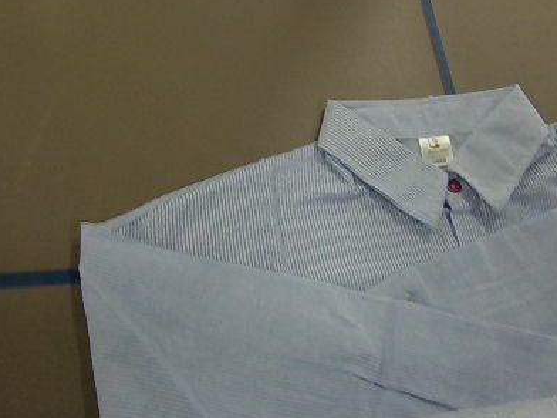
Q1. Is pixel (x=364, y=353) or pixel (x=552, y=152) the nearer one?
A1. Looking at pixel (x=364, y=353) and pixel (x=552, y=152), the camera sits closer to pixel (x=364, y=353).

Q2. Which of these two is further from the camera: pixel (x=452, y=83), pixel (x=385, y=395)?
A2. Given pixel (x=452, y=83) and pixel (x=385, y=395), the farther one from the lens is pixel (x=452, y=83).

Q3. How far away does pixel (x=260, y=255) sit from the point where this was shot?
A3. In camera coordinates, pixel (x=260, y=255) has a depth of 46.0 centimeters.

